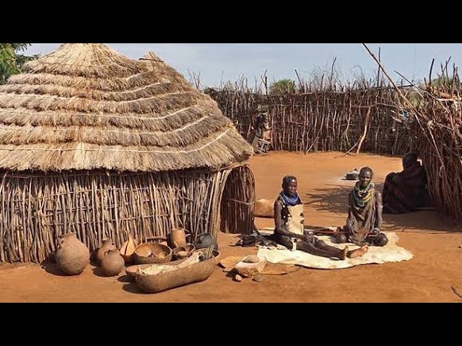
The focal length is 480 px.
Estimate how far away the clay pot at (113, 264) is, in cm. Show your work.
Edge pixels: (112, 249), (112, 276)
True size: about 33.8 cm
Apparent size = 276 - 249 = 27 px
Depth = focal length * true size / apparent size = 480 * 33.8 / 27 = 600.9 cm
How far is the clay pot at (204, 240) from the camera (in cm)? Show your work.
Edge pixels: (194, 244), (217, 244)
True size: about 32.5 cm
Apparent size = 217 - 194 = 23 px
Depth = focal length * true size / apparent size = 480 * 32.5 / 23 = 678.3 cm
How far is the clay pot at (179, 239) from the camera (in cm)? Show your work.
Edge pixels: (177, 227), (177, 247)
True size: about 26.7 cm
Apparent size = 247 - 227 = 20 px
Depth = focal length * true size / apparent size = 480 * 26.7 / 20 = 640.8 cm
